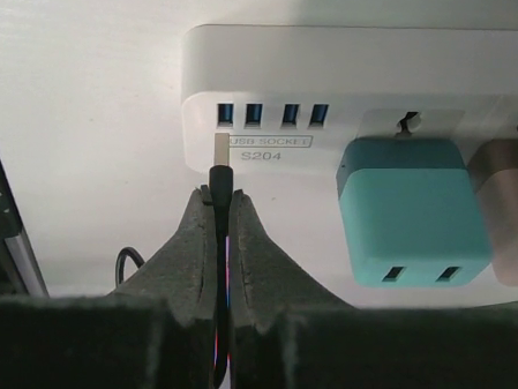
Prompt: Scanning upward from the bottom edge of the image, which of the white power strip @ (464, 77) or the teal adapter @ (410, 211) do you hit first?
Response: the teal adapter

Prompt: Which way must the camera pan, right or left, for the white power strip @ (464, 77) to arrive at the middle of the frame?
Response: right

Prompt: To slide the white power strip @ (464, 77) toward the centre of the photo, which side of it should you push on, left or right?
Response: right

